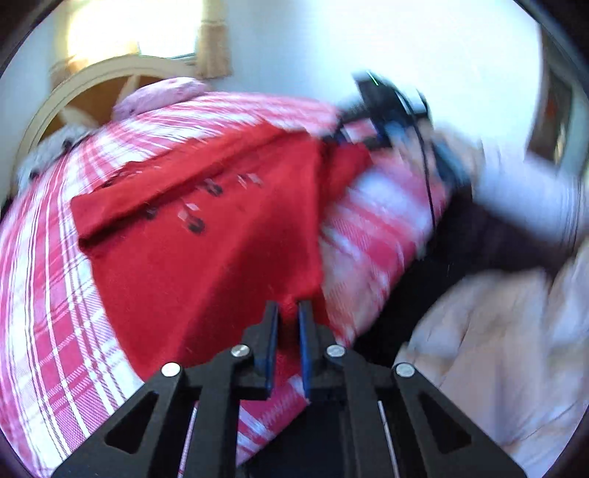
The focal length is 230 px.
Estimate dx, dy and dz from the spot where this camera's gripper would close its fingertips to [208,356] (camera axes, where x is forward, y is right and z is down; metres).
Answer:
(0.004, -0.054, 0.036)

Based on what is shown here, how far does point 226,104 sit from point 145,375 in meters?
1.04

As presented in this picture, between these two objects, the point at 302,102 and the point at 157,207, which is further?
the point at 302,102

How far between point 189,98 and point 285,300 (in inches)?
60.32

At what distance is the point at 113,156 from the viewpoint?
45.0cm

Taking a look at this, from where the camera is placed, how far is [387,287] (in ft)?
0.63

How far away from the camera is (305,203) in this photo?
235 millimetres

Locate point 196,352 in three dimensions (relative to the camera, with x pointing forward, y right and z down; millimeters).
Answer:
(135, -63, 70)

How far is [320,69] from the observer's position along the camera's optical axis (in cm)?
146.7

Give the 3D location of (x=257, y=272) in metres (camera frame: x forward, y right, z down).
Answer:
(0.178, -0.024, 0.017)

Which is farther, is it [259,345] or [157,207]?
[157,207]

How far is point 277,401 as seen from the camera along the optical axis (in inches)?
4.86

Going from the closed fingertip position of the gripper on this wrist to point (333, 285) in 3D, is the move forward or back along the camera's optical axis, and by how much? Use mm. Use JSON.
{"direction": "forward", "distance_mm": 52}

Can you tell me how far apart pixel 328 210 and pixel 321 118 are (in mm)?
544

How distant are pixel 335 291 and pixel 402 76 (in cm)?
170.8

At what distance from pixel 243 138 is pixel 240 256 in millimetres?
284

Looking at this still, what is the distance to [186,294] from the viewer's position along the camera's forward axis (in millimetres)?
169

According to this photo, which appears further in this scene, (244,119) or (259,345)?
(244,119)

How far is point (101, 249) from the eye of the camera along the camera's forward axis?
0.669 ft

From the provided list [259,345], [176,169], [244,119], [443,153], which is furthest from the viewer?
[244,119]

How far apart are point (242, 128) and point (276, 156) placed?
28.6 centimetres

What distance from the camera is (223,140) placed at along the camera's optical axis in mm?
378

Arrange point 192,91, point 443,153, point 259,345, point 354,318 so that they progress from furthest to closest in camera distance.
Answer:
point 192,91 > point 443,153 > point 354,318 > point 259,345

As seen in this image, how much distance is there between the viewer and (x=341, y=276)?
18.9 cm

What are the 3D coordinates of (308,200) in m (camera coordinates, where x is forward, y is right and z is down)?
(0.238, 0.022, -0.055)

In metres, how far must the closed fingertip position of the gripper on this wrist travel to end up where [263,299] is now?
0.04

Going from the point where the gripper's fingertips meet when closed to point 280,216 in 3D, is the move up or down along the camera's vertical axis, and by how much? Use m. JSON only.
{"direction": "up", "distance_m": 0.070}
